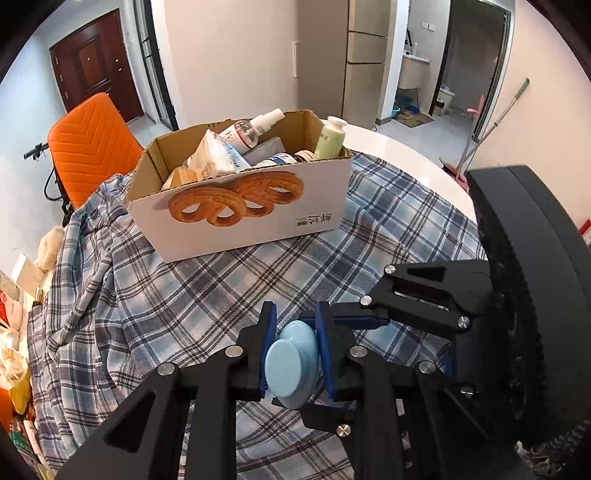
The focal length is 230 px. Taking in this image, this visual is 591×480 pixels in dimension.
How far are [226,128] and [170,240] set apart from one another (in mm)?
149

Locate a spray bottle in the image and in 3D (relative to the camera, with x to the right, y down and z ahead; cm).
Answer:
(255, 129), at (-4.5, -13.6, 23.0)

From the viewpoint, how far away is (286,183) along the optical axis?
184 millimetres

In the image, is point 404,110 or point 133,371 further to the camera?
point 404,110

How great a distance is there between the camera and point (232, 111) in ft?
4.482

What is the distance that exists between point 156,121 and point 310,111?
3.246 meters

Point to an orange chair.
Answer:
(91,144)

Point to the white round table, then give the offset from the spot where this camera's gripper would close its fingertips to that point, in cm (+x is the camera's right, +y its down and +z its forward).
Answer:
[406,151], offset (21.2, -21.9, 23.4)

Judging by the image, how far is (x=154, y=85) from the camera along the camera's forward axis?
5.674 feet

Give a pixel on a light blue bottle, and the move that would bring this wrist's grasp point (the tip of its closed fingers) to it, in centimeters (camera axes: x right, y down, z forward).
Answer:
[294, 364], offset (0.0, 0.6, -5.8)

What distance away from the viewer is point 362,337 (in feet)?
0.602

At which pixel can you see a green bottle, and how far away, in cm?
[331, 139], 18.0 cm

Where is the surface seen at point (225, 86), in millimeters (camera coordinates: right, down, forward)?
(-465, -1091, 1183)

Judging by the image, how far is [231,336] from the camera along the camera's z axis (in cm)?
18.6

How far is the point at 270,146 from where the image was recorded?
257mm

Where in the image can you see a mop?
(522, 88)

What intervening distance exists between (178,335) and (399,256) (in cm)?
22.8

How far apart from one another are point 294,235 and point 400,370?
0.187m

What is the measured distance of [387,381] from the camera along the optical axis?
61mm

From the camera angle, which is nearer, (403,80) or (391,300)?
(391,300)

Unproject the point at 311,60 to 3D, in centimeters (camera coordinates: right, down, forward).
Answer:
(11.7, -139.2, 123.5)

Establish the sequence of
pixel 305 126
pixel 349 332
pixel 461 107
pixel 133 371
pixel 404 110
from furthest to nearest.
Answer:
pixel 461 107 > pixel 404 110 > pixel 305 126 > pixel 133 371 > pixel 349 332

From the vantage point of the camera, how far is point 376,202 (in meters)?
0.275
